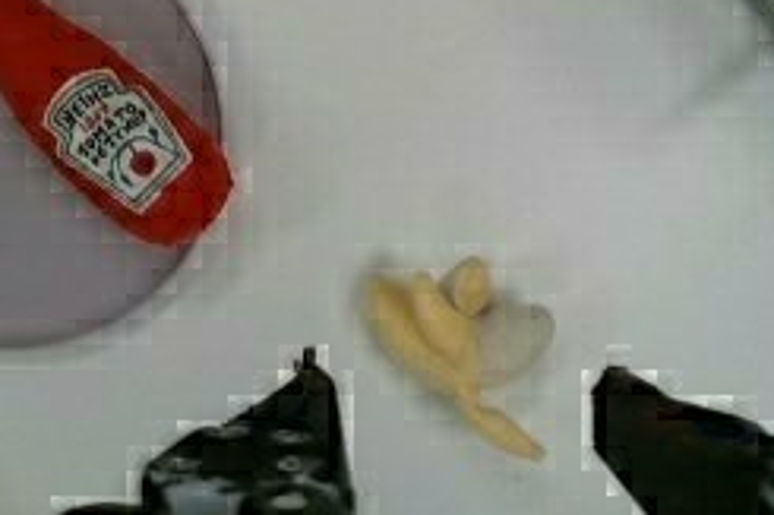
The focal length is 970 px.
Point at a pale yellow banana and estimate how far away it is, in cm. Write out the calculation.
Location: (443, 330)
Endpoints: (436, 389), (512, 301)
Apparent span = sqrt((512 - 436)^2 + (389 - 301)^2) = 116 px
Physical span: about 6.9 cm
Distance from the camera = focal length * physical span / apparent span = 970 * 6.9 / 116 = 57.7 cm
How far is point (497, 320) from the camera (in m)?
0.570
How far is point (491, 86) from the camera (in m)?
0.573
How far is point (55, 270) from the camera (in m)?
0.559
